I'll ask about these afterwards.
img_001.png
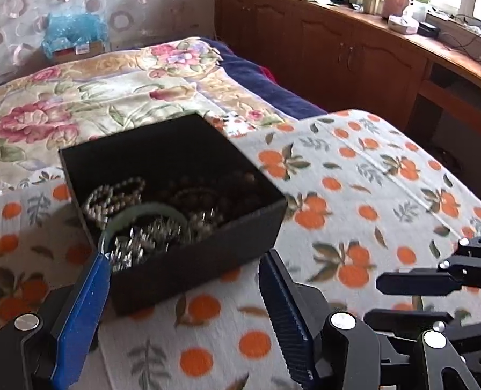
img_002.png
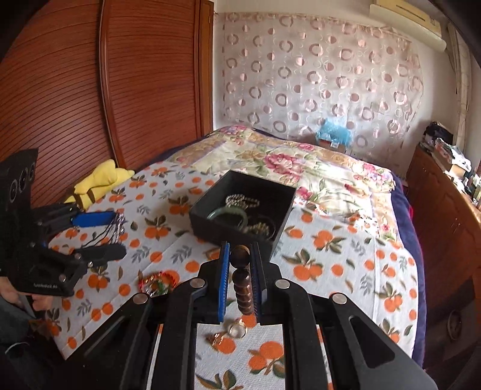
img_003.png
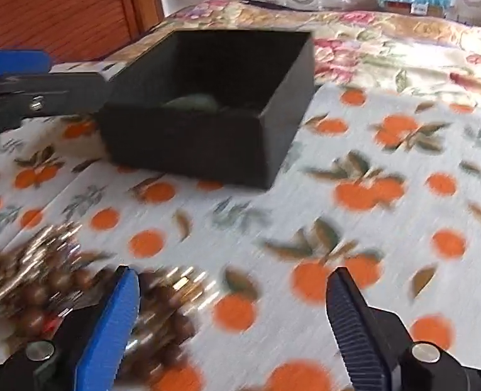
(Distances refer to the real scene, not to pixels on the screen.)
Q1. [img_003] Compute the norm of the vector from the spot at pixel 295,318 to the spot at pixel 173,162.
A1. 0.131 m

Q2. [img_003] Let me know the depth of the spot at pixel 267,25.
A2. 1.266 m

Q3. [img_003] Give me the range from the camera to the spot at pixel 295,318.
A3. 0.173 m

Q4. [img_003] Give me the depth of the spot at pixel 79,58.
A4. 1.127 m

